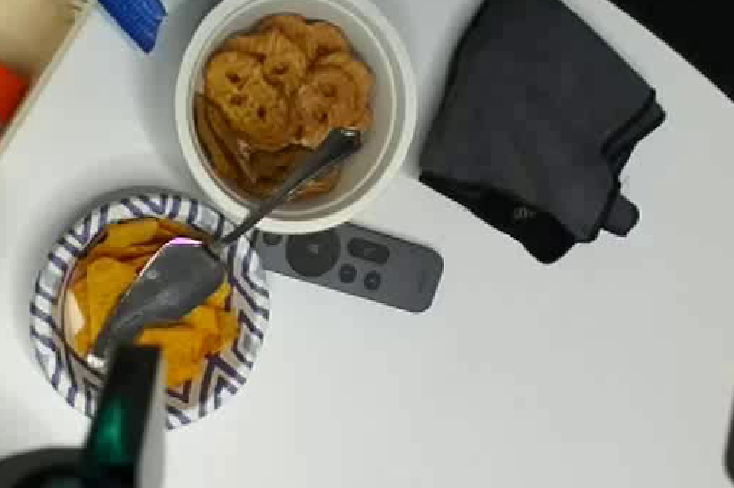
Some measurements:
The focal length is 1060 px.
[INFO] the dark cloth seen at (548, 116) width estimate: 14 cm
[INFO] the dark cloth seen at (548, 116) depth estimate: 72 cm
